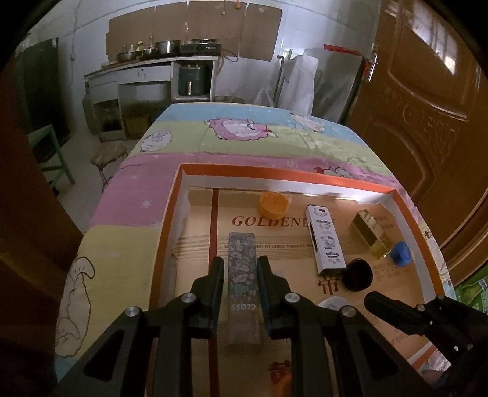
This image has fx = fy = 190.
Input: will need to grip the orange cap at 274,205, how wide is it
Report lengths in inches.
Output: 1.2 inches
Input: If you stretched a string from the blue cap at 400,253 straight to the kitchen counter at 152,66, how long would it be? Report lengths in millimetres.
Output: 1675 millimetres
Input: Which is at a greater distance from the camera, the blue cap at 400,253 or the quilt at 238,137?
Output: the quilt
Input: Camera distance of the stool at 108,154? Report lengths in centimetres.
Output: 85.1 centimetres
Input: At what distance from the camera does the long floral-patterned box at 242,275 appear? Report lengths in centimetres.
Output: 12.0 centimetres
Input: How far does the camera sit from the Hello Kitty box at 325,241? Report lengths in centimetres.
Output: 15.5 centimetres
